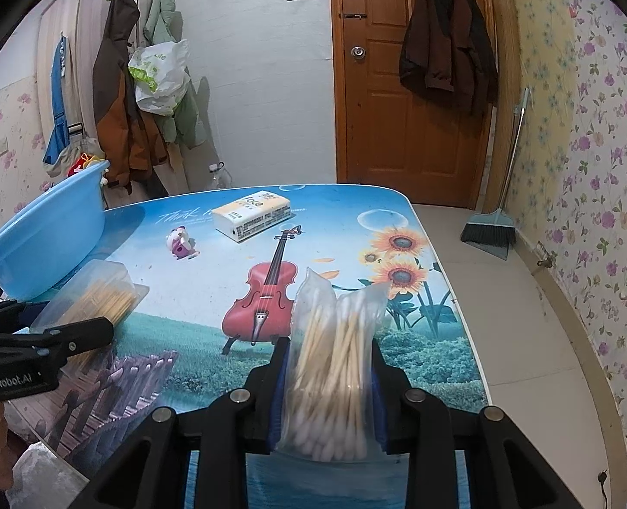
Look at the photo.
camera range gap pixel (x=252, y=168) over pixel (x=364, y=330): 142.8 centimeters
lens-to-pixel (x=290, y=235) distance: 23.4 centimeters
depth at pixel (x=496, y=315): 79.4 centimeters
